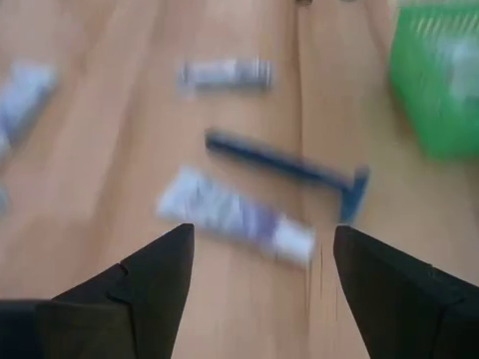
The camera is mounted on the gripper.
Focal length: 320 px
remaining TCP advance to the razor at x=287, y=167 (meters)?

0.106 meters.

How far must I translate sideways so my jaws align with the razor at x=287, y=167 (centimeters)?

2.1 centimeters right.

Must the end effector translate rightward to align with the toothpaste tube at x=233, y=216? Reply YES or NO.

NO.

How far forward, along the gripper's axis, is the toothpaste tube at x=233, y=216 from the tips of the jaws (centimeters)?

7.8 centimeters.

